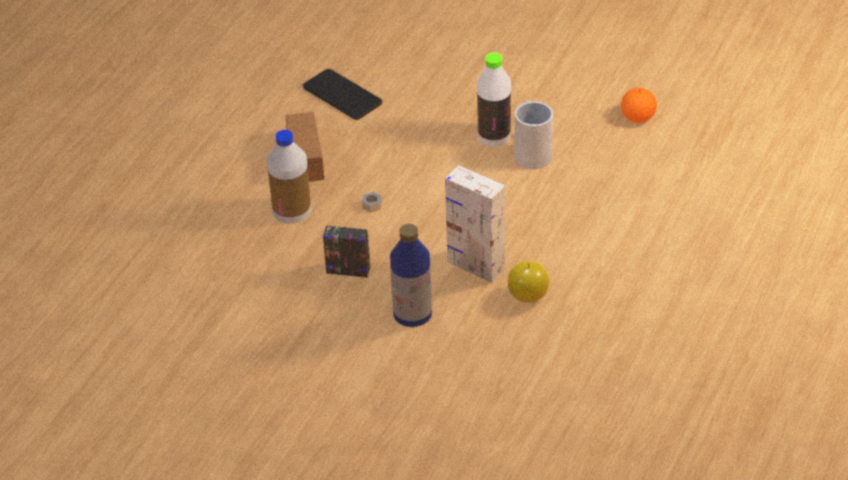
The surface at (157, 7) — depth? Use metres. No need to be exact.
Answer:
about 3.8 m
How far would I have to move to get from the box near (346, 251) to the surface at (626, 99) in a straight line? Use metres. No need to be exact.
Answer:
about 0.6 m
Is the bottle near (411, 279) nearer the camera than the surface at (3, 35) is? Reply YES or NO.
Answer:
YES
Estimate depth: the box near (346, 251). Use metres. No need to be exact.
Answer:
about 3.1 m
